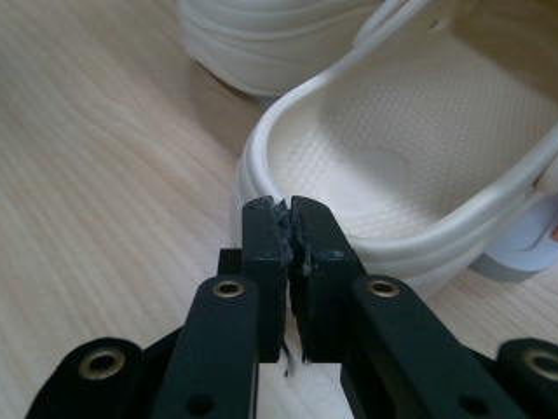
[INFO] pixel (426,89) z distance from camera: 18.2 cm.
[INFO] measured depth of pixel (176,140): 20.1 cm.
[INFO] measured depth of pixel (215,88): 22.5 cm.
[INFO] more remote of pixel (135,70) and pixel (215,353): Pixel (135,70).
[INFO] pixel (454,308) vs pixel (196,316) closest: Pixel (196,316).
